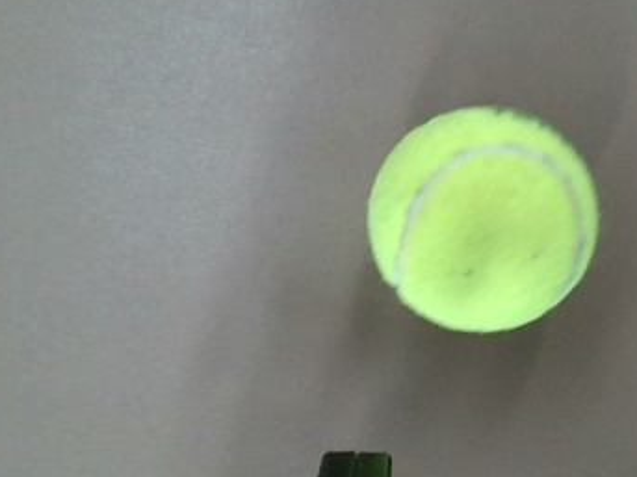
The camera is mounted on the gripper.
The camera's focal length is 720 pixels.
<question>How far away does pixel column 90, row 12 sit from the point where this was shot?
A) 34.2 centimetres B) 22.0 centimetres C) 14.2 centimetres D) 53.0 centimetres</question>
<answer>B)</answer>
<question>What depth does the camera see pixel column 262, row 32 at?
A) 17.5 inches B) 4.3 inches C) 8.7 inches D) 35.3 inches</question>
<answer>C)</answer>
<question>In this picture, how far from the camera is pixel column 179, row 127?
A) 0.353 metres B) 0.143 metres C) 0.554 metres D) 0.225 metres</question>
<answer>D)</answer>
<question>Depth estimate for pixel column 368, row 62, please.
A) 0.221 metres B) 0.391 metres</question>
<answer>A)</answer>
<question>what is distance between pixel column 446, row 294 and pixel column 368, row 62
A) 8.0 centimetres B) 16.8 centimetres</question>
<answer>A)</answer>
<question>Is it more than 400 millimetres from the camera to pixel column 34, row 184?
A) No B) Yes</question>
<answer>A)</answer>
